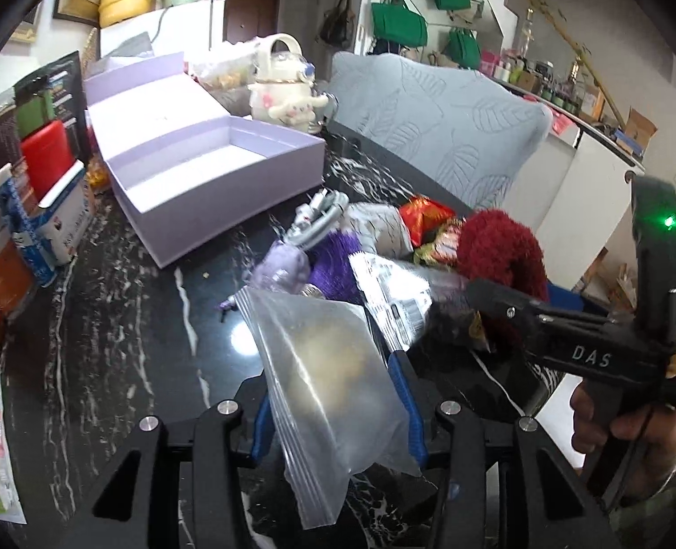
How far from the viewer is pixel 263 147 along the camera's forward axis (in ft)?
1.20

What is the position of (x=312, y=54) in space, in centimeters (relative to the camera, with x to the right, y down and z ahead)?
(-26.2, -237.7, 222.4)

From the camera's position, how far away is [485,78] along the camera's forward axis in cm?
40.1

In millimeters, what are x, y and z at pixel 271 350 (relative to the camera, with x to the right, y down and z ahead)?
(-23, 26, 90)

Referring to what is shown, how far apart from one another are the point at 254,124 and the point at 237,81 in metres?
0.26

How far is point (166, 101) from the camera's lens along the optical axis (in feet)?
1.11

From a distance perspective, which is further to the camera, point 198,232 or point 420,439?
point 198,232

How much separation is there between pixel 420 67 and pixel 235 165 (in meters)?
0.48

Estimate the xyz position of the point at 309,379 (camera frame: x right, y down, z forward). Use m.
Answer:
(-0.009, 0.035, 0.086)

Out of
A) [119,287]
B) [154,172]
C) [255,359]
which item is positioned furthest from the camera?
[154,172]

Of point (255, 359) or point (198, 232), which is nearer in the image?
point (255, 359)

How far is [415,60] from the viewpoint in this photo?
5.402 feet

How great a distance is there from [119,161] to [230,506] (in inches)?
16.64

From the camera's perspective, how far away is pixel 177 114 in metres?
0.33

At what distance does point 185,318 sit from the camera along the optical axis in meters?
0.18

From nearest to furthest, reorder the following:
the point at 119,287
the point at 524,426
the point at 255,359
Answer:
the point at 524,426 → the point at 255,359 → the point at 119,287

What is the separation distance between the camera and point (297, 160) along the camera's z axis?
27.9 centimetres

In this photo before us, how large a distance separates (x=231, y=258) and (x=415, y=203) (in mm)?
183

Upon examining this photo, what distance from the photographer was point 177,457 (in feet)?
0.19

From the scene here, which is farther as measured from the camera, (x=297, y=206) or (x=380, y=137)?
(x=380, y=137)

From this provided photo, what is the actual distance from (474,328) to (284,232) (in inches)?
7.33

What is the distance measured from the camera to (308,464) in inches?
2.59

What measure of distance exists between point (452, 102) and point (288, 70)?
334 mm
